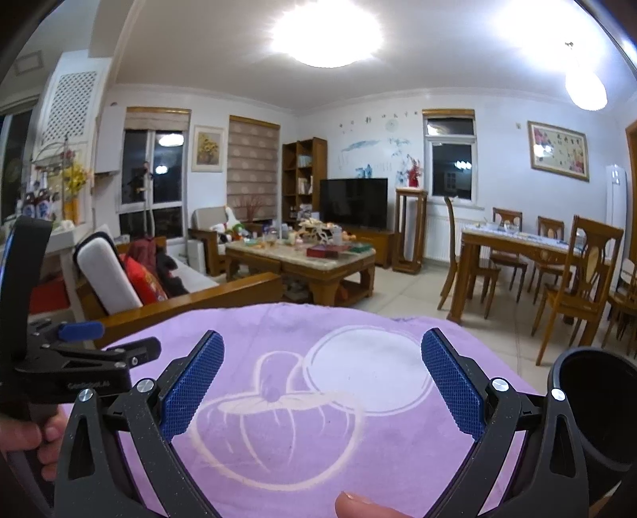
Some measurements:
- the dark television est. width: 0.70 metres.
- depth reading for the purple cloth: 0.21 metres.
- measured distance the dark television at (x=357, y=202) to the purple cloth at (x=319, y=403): 3.48 metres.
